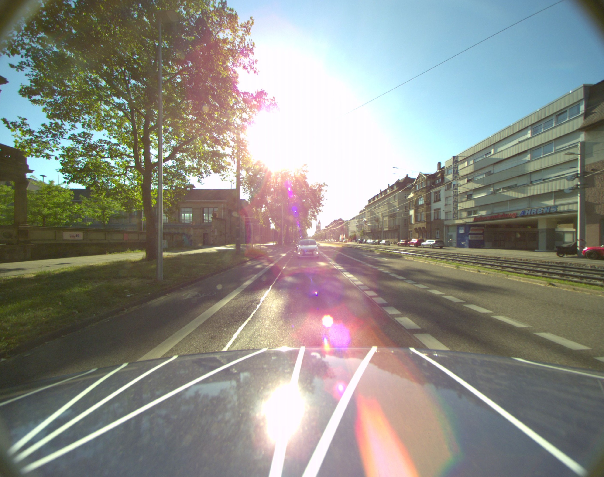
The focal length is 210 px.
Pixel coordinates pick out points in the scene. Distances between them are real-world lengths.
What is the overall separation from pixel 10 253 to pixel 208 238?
24.3m

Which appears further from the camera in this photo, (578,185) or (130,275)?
(578,185)

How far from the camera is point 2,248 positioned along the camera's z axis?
983cm

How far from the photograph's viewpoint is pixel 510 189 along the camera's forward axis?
27.0 metres

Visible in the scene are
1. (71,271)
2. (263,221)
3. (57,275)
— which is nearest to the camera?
(57,275)

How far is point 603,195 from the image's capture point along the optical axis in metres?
18.7

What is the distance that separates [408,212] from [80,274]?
213ft

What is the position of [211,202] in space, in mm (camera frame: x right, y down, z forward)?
(-16278, -6823, 37845)

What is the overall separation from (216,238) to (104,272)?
26.4m

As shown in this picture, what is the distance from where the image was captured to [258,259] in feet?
54.7

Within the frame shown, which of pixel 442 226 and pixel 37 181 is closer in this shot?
pixel 37 181

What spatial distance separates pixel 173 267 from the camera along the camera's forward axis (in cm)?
1021

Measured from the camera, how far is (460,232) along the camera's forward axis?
118 ft

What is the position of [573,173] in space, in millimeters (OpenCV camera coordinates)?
(26849, -6687, 21057)

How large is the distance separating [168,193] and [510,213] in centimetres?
3786

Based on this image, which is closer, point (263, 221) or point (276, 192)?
point (276, 192)

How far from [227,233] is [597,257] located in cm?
4239

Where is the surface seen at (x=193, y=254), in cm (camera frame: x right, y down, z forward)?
(-861, 110, 1670)

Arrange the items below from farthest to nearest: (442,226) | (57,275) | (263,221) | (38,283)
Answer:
(263,221), (442,226), (57,275), (38,283)

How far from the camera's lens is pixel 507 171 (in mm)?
27500

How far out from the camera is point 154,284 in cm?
709

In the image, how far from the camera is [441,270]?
33.2 ft

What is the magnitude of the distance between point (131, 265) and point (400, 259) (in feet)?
53.2
